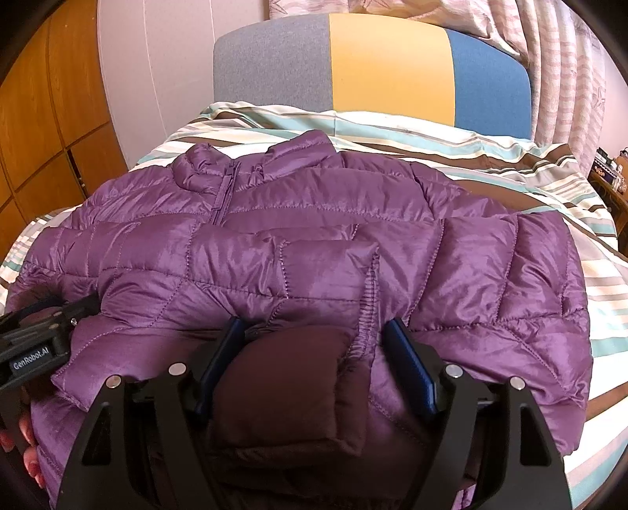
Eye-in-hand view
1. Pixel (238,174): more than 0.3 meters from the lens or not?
no
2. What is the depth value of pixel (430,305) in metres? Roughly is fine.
Roughly 0.11 meters from the viewpoint.
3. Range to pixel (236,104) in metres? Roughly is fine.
Pixel (236,104) sits about 0.57 meters away.
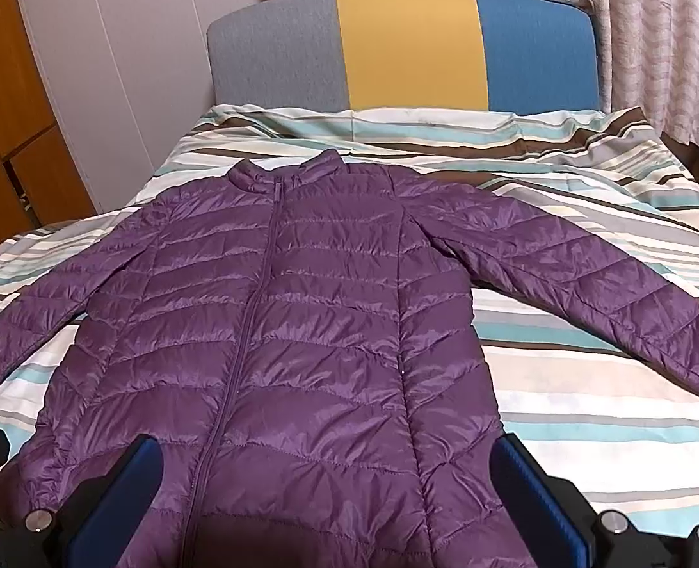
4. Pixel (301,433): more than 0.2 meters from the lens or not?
yes
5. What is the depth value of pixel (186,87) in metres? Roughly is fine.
Roughly 1.28 meters from the viewpoint.
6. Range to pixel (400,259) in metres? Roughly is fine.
Pixel (400,259) sits about 0.43 meters away.
